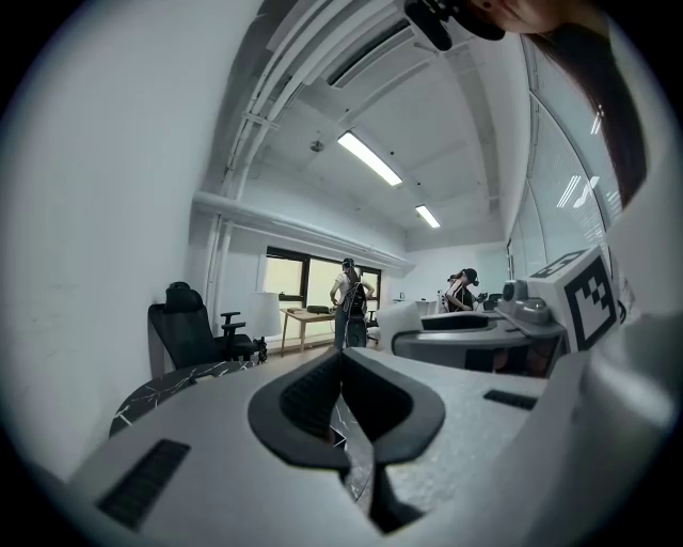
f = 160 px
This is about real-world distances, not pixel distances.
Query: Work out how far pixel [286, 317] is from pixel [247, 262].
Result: about 115 centimeters
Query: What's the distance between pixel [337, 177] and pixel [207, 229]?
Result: about 264 centimeters
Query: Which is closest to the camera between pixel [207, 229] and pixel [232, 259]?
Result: pixel [207, 229]
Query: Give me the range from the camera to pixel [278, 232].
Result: about 261 centimeters
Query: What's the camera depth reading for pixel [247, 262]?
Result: about 236 centimeters
